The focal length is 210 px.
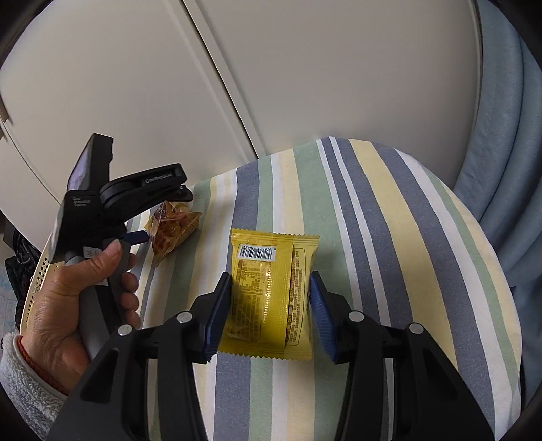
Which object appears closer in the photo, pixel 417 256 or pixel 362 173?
pixel 417 256

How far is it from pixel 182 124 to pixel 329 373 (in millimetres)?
309

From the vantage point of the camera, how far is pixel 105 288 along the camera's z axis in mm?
124

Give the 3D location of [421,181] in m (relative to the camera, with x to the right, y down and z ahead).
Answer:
(0.164, -0.046, 0.180)

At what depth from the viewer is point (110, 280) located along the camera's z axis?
0.133 meters

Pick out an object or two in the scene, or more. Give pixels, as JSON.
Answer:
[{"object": "fuzzy grey sleeve", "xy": [24, 383]}]

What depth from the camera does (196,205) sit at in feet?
0.902

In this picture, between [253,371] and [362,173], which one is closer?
[253,371]

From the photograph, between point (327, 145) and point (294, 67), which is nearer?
point (294, 67)

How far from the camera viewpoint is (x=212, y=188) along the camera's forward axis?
0.283 metres

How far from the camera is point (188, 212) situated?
0.249m

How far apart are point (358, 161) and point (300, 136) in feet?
0.286

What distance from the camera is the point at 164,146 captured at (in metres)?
0.257

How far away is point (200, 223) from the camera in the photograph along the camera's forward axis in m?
0.251

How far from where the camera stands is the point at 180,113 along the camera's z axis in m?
0.225

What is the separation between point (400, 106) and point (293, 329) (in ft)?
1.010

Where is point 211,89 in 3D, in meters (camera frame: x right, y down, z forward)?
(-0.070, -0.162, 0.207)

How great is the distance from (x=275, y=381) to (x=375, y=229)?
5.95 inches
